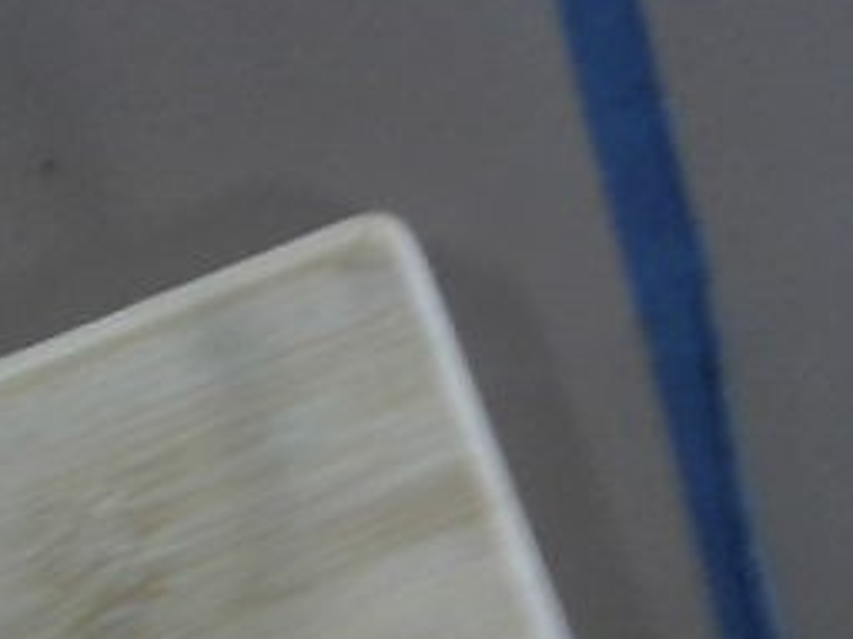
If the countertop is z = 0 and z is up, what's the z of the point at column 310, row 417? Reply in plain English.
It's 15 mm up.
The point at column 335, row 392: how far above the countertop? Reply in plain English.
Its height is 15 mm.
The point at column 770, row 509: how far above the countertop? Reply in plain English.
It's 0 mm up.
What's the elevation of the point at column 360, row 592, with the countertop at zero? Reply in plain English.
Its height is 15 mm.
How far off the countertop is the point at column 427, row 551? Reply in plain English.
It's 16 mm up.
